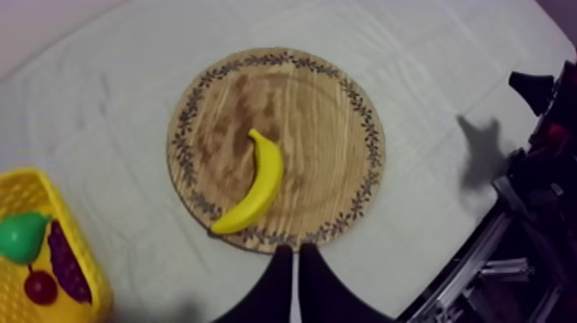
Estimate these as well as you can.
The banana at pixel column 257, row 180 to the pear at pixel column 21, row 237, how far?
Roughly 34.4 cm in a straight line.

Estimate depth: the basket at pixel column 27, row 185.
The camera is 34.0 cm from the basket at pixel column 27, row 185.

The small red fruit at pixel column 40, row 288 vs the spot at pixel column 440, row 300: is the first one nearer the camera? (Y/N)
Y

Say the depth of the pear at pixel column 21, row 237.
Roughly 33.0 cm from the viewpoint.

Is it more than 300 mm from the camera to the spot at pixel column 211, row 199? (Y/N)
Y

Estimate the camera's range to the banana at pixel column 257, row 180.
Somewhere near 44.0 cm.

